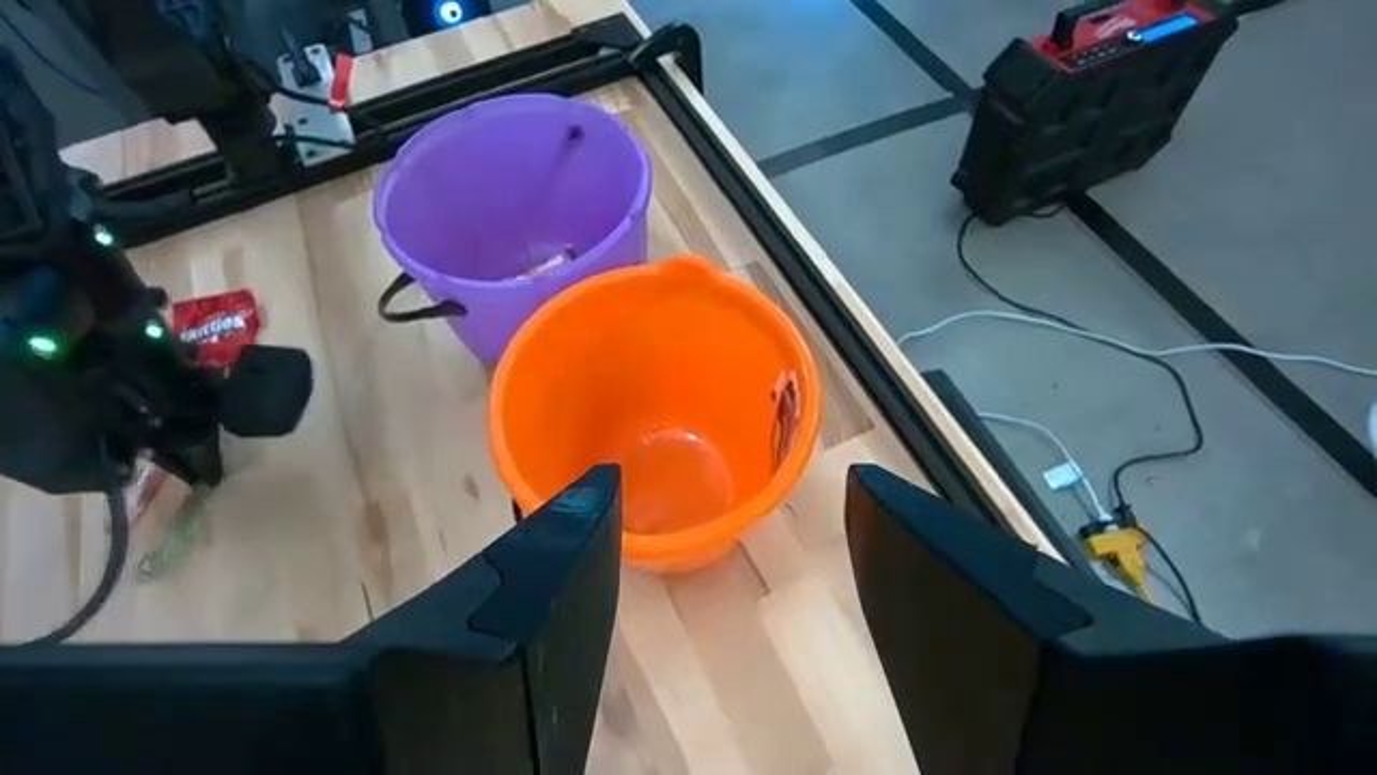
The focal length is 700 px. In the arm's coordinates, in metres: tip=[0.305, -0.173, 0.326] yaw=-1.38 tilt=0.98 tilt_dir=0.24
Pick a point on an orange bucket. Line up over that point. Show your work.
Orange bucket: pixel (657, 369)
Where the gripper would land: (748, 771)
Gap right in the picture ≈ -0.046 m
Gap up in the picture ≈ 0.214 m
Picture right, in the arm's axes = (cos(yaw), sin(yaw)) = (cos(-1.38), sin(-1.38)) = (0.190, -0.982)
Picture up, in the arm's axes = (-sin(yaw), cos(yaw)) = (0.982, 0.190)
Move = gap right × picture right + gap up × picture up = -0.046 × (0.190, -0.982) + 0.214 × (0.982, 0.190) = (0.201, 0.086) m
Goal = tip + move = (0.305, -0.173) + (0.201, 0.086) = (0.506, -0.087) m
Length of the move = √(0.201² + 0.086²) = 0.219 m
Lined up before moving (within 0.02 m)? 0.219 ≥ 0.02, so no
